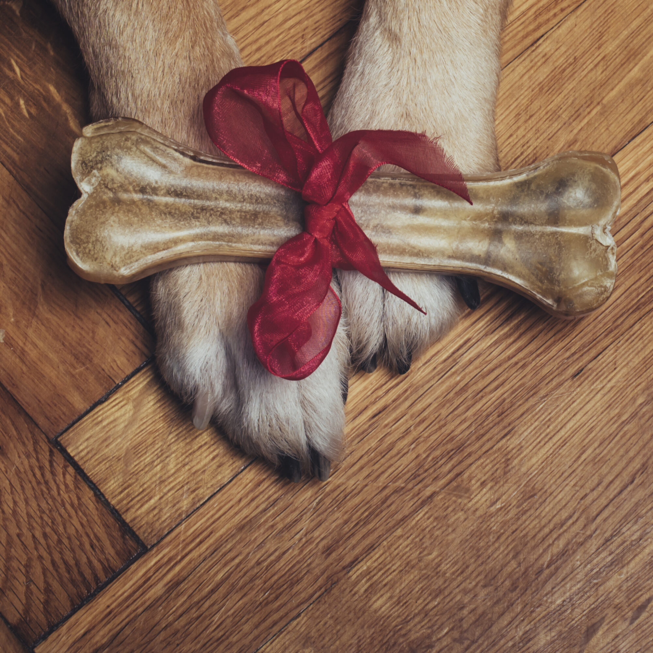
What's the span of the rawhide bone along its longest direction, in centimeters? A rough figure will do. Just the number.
20
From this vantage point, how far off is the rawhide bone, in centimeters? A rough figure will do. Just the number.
33
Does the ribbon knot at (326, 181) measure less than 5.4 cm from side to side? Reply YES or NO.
NO
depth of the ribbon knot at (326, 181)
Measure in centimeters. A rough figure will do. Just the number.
32
